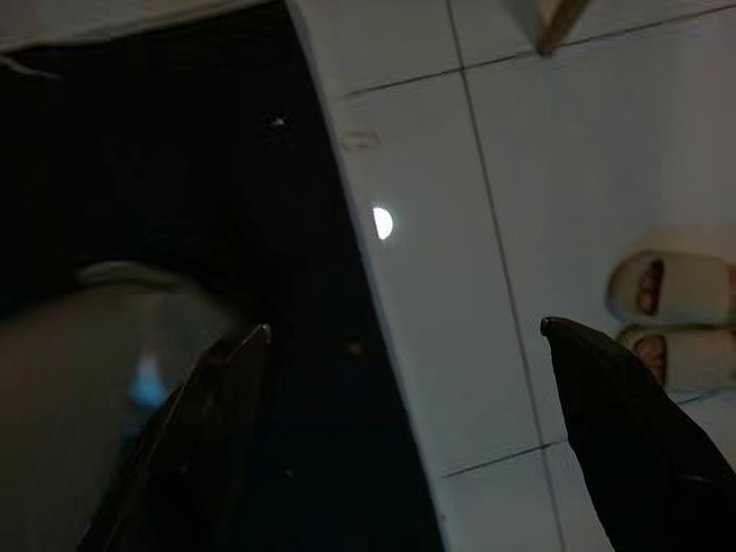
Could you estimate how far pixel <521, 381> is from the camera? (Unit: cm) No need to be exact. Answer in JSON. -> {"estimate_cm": 70}
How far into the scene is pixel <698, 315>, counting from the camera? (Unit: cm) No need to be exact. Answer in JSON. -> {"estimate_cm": 68}
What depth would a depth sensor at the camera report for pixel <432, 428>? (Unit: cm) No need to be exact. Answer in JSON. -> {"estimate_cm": 68}
